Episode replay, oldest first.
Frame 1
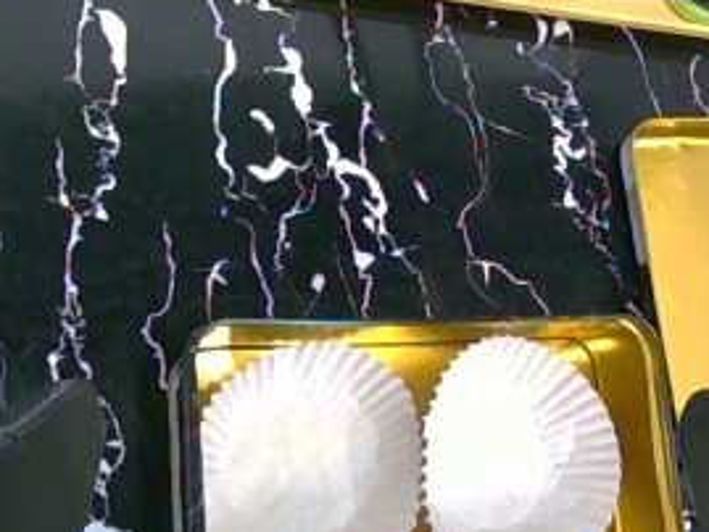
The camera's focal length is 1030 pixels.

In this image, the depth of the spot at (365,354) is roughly 37 centimeters.
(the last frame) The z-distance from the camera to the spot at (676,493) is 36 centimeters.
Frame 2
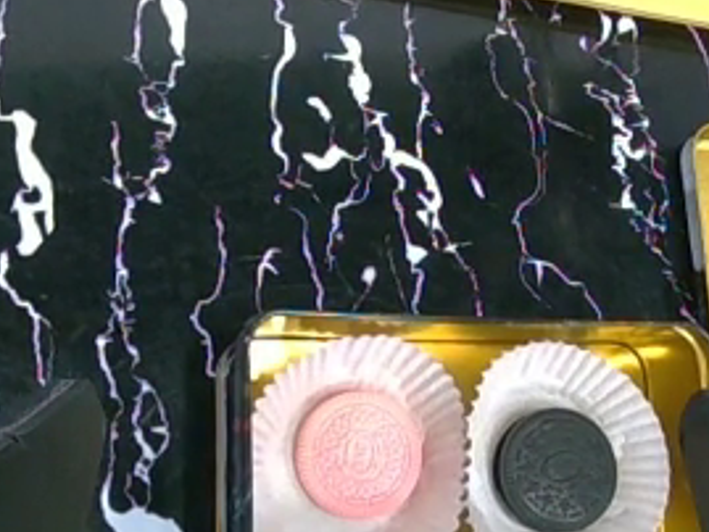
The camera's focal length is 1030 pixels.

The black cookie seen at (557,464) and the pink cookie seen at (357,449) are 7 centimeters apart.
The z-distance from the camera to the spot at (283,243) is 38 centimeters.
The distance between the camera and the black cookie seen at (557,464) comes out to 36 centimeters.
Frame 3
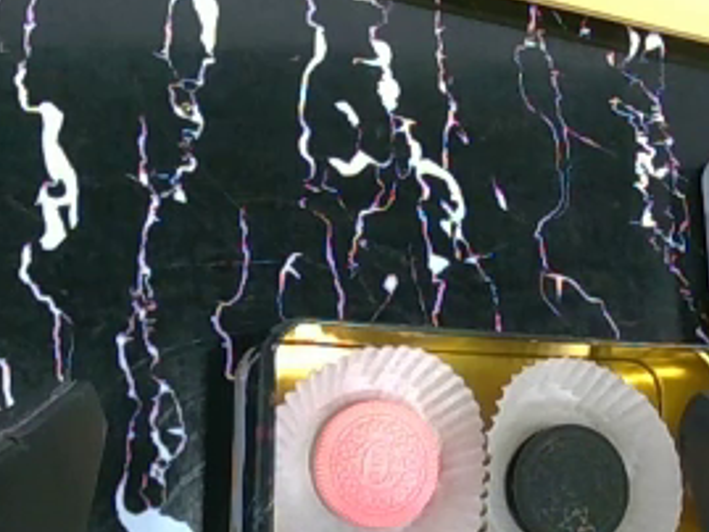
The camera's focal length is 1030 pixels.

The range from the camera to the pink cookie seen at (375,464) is 36 centimeters.
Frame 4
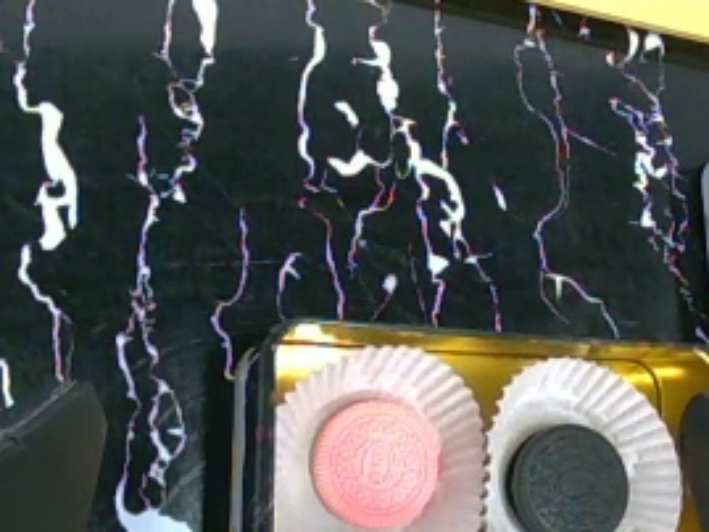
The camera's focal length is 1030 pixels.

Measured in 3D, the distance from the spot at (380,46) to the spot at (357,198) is 6 centimeters.
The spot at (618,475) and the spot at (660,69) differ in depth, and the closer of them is the spot at (618,475).
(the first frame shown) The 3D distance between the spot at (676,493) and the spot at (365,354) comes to 12 centimeters.
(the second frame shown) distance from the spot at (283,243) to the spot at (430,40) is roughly 11 centimeters
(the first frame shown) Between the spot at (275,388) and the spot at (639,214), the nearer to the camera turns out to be the spot at (275,388).
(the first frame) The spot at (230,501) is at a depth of 34 centimeters.
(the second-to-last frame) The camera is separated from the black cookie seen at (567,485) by 37 centimeters.
